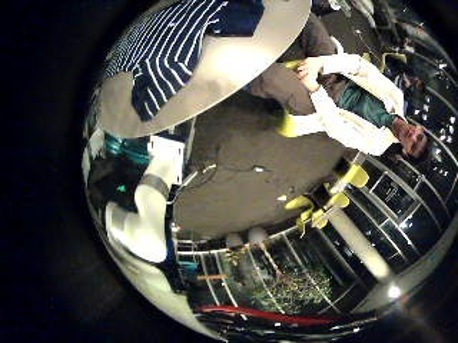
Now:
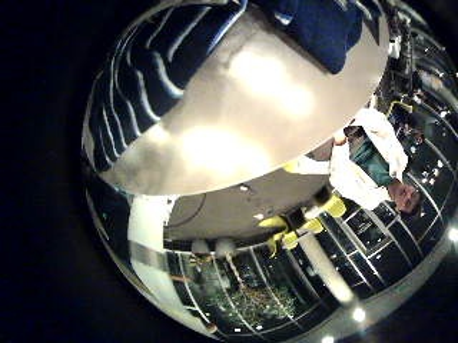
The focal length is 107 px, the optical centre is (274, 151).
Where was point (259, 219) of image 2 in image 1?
[284, 201]
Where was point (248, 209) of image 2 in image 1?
[270, 192]
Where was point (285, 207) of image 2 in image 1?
[307, 185]
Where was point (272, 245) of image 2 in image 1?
[301, 225]
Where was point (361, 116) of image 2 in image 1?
[329, 61]
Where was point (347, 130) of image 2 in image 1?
[322, 80]
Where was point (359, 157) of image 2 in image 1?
[348, 103]
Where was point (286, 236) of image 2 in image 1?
[315, 215]
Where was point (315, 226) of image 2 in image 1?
[341, 200]
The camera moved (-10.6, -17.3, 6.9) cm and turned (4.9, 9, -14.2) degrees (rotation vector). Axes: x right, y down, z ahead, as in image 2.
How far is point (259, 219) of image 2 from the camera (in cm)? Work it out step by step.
In image 1: (284, 201)
Lens distortion: too large to triangulate
Depth ≈ 198.2 cm
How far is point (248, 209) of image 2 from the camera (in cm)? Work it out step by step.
In image 1: (270, 192)
Lens distortion: too large to triangulate
Depth ≈ 158.4 cm
